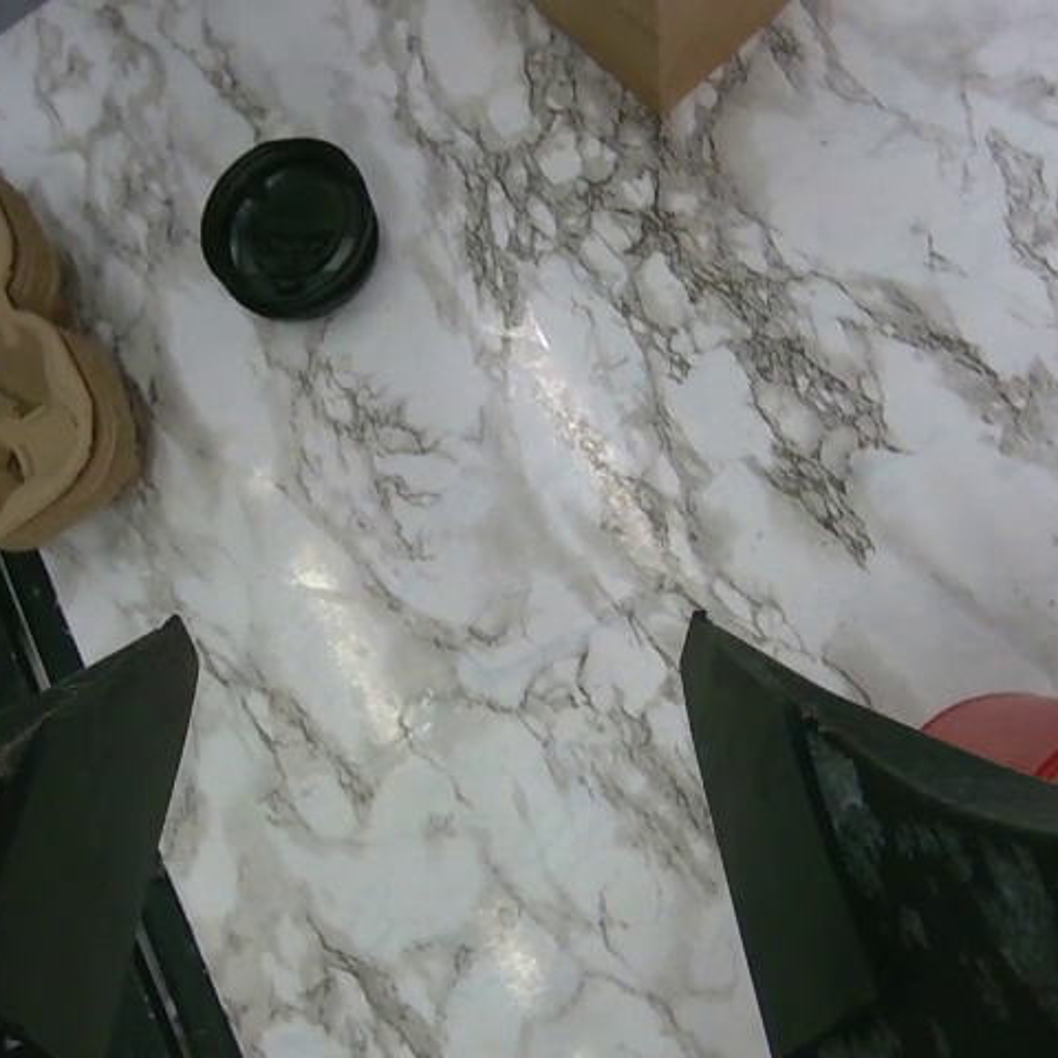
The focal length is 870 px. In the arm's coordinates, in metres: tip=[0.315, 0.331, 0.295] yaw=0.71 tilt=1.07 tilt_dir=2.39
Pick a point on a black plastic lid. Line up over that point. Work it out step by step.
Black plastic lid: pixel (292, 221)
Spot straight below the gripper: (575, 681)
Error right in the picture ≈ -0.137 m
Error up in the picture ≈ 0.241 m
Picture right, in the arm's axes = (cos(yaw), sin(yaw)) = (cos(0.71), sin(0.71)) = (0.758, 0.652)
Picture up, in the arm's axes = (-sin(yaw), cos(yaw)) = (-0.652, 0.758)
Move = error right × picture right + error up × picture up = -0.137 × (0.758, 0.652) + 0.241 × (-0.652, 0.758) = (-0.261, 0.093) m
Goal = tip + move = (0.315, 0.331) + (-0.261, 0.093) = (0.054, 0.424) m
Distance to move = √((-0.261)² + 0.093²) = 0.277 m
Lined up to begin with (within 0.02 m)? 0.277 ≥ 0.02, so no
